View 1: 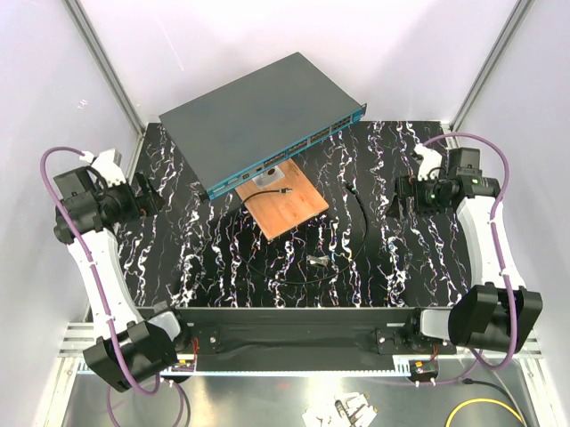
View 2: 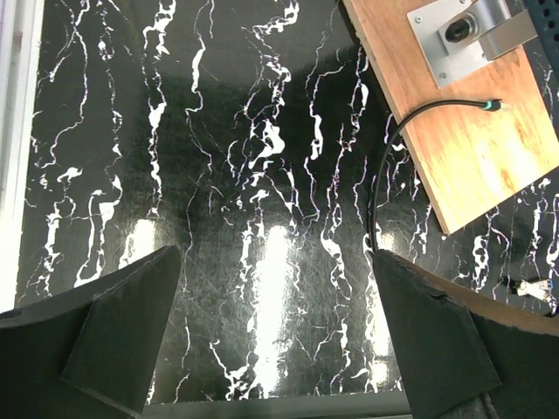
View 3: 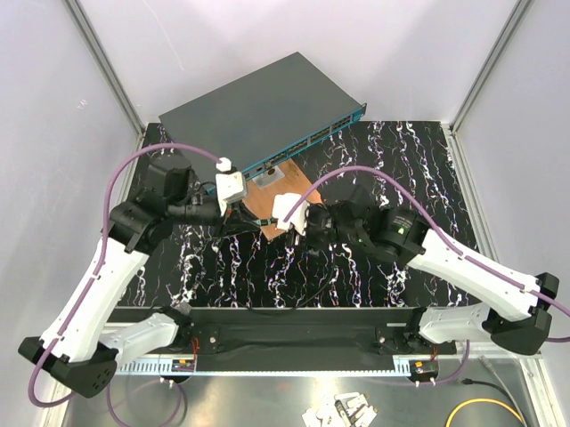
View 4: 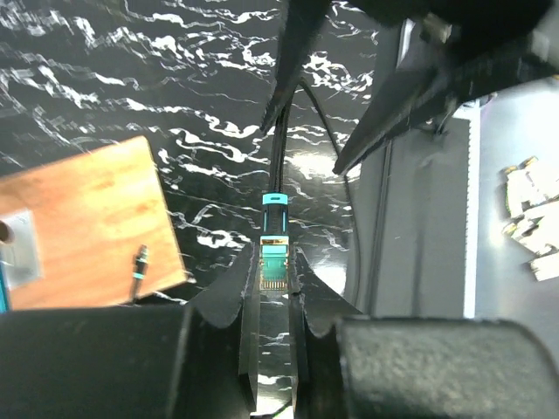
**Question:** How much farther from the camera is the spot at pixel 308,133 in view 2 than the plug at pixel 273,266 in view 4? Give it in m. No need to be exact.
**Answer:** 0.26

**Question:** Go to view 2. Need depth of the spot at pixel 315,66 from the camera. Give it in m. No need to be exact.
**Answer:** 0.40

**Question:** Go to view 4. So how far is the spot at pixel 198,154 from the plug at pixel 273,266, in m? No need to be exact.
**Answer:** 0.40

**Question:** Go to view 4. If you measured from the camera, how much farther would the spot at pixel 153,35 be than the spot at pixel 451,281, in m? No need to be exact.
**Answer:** 0.11

